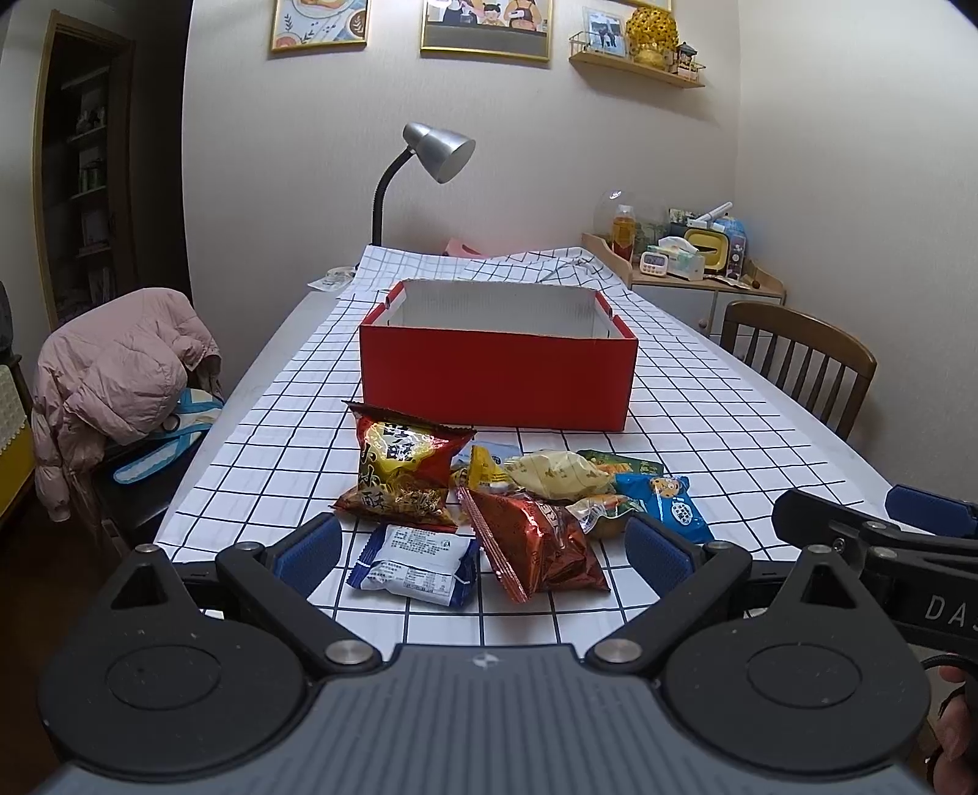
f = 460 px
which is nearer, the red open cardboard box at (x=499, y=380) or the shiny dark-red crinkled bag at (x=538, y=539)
The closer one is the shiny dark-red crinkled bag.

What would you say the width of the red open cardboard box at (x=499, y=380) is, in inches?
Around 11.0 inches across.

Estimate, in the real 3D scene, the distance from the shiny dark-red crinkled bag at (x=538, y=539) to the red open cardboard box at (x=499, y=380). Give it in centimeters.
Estimated: 22.4 centimeters.

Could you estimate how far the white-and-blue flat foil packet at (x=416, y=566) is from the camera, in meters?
Roughly 0.291 meters.

